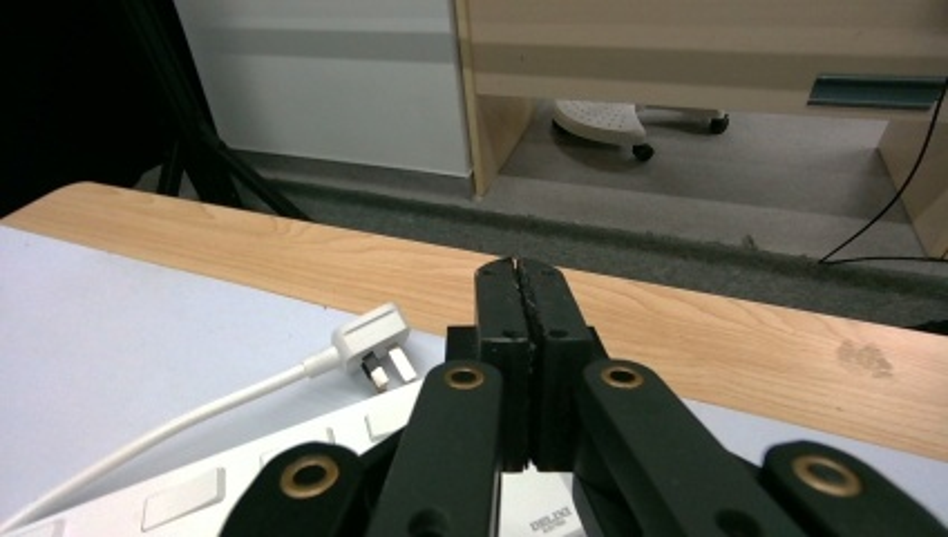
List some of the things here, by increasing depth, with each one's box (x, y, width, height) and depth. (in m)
white power strip: [11, 383, 573, 154]; 0.185 m
white power plug: [304, 302, 112, 90]; 0.232 m
wooden desk: [2, 183, 946, 278]; 0.249 m
wooden desk: [454, 0, 494, 255]; 1.043 m
black tripod stand: [103, 0, 206, 219]; 1.359 m
white office chair base: [552, 101, 177, 60]; 1.597 m

